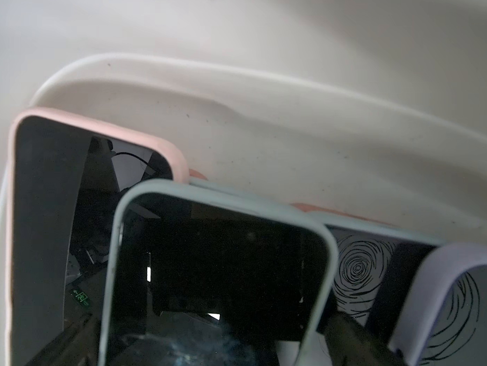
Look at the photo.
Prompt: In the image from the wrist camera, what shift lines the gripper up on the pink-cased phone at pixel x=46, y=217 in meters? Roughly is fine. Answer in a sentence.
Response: Slide 0.07 metres to the left and 0.03 metres up.

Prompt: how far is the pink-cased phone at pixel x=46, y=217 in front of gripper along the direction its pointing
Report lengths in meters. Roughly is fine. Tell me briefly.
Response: Estimated 0.02 metres.

